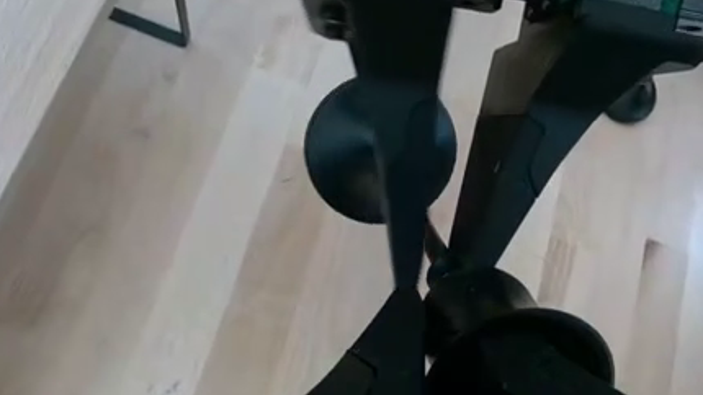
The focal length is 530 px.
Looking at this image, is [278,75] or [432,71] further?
[278,75]

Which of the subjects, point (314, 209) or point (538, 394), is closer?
point (538, 394)

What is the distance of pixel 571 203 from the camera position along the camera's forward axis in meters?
0.457

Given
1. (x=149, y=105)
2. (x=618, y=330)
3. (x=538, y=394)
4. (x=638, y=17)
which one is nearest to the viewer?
(x=538, y=394)

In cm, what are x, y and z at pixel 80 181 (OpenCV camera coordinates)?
(-19.0, -1.1, 38.0)

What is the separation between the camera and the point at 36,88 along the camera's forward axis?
24.5 cm

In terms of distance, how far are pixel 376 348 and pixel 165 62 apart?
387 millimetres

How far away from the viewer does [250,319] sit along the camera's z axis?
381 mm

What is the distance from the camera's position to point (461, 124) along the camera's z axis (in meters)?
0.453

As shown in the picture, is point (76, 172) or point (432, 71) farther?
point (76, 172)

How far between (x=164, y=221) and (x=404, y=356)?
34.2cm

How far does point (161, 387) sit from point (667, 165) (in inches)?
18.74

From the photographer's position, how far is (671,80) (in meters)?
0.513

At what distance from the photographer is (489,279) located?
0.103 m

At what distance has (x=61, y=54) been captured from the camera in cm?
25.1

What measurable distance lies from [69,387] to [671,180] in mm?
524

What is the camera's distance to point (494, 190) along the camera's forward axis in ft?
0.406

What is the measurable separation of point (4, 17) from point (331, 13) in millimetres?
208

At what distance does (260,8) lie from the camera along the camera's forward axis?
43.9 cm

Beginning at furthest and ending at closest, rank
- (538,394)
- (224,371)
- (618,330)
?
(618,330) → (224,371) → (538,394)

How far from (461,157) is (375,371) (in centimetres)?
39.3

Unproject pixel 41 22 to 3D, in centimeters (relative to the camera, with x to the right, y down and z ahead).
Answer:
(-14.3, -8.1, 25.3)

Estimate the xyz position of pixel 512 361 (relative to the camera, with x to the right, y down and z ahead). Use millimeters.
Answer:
(22, 22, 70)
